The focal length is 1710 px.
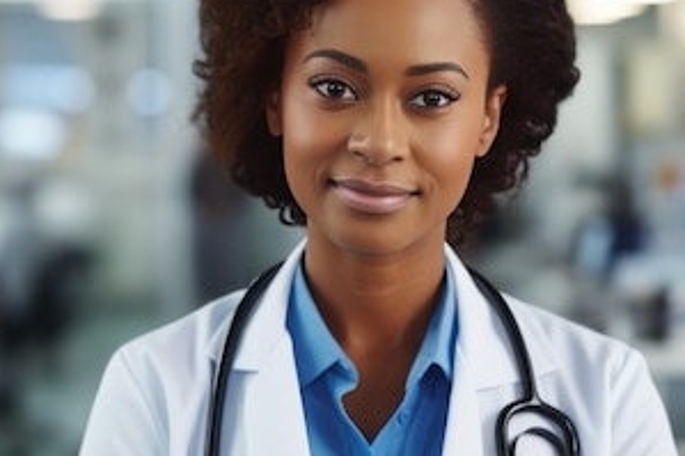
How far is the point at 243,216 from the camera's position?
10909 millimetres

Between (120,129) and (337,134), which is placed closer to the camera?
(337,134)

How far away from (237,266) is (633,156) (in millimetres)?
2914

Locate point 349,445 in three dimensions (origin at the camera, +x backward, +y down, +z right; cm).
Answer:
(-160, 20, 1)

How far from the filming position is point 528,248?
11169 millimetres

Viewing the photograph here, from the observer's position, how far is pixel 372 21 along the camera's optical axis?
1.49 m

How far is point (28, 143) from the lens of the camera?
41.9 ft

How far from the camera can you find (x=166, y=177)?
39.3 feet

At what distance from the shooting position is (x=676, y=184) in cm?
863

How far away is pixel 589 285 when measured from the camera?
7.46 meters

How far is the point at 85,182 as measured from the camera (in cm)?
1276

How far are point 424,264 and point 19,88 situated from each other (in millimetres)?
11504

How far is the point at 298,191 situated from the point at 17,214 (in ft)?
19.0

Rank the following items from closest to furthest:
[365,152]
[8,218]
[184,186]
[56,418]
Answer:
[365,152] → [8,218] → [56,418] → [184,186]

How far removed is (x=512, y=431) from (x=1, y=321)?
18.9 ft

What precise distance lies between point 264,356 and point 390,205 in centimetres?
23

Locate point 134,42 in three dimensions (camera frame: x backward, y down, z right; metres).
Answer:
(-12.82, -1.39, -1.56)

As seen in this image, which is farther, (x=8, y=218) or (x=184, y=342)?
(x=8, y=218)

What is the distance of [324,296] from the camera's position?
1.66 m

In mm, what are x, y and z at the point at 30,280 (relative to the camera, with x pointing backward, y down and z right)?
(-7261, 224, -1329)

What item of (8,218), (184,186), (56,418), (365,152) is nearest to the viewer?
(365,152)

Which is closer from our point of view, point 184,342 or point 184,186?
point 184,342

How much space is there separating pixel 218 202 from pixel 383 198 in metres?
8.19
